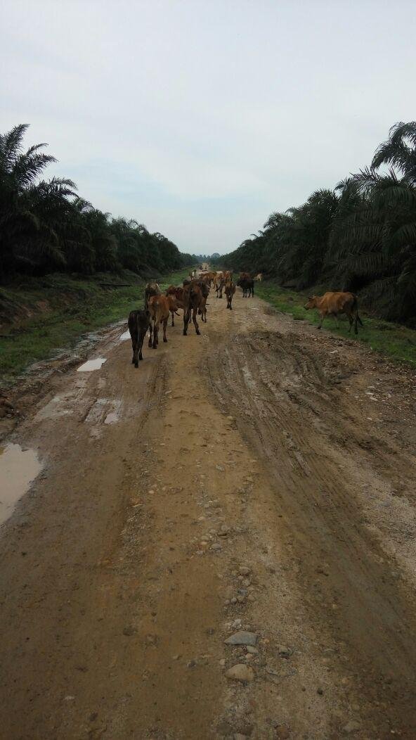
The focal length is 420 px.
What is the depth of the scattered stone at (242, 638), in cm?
293.4
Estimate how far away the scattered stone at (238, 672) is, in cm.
269.9
